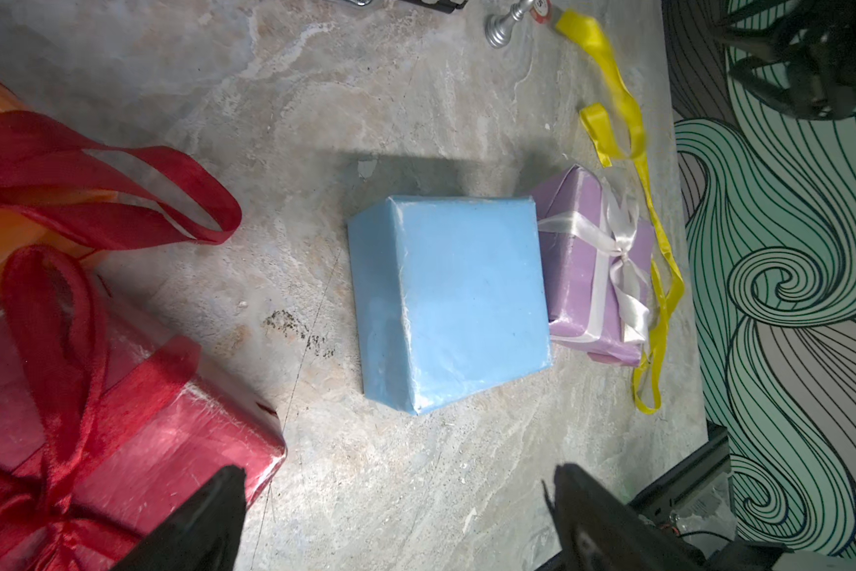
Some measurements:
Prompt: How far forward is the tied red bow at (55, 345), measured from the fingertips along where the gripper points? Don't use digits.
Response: Four centimetres.

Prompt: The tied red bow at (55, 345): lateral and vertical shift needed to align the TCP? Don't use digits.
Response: Left thirteen centimetres, up one centimetre.

